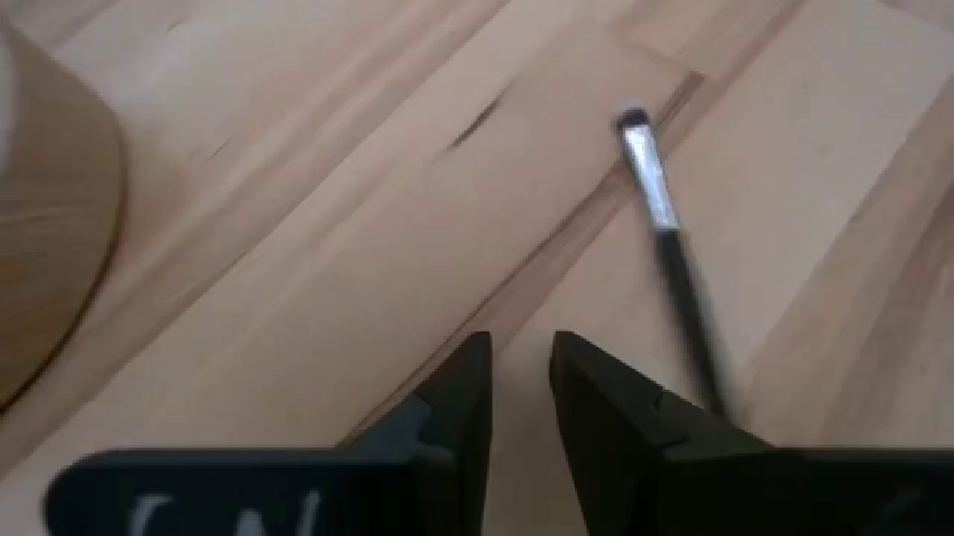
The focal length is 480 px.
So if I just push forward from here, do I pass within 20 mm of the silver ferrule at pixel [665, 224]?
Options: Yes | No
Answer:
No
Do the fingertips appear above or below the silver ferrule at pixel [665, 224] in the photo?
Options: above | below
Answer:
below
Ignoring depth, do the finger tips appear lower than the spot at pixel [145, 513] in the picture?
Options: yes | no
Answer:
no
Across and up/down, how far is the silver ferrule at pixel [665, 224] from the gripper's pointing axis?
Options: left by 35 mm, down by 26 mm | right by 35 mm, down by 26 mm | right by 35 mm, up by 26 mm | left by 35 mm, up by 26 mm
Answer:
right by 35 mm, up by 26 mm
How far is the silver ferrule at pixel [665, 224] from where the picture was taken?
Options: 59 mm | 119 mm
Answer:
119 mm
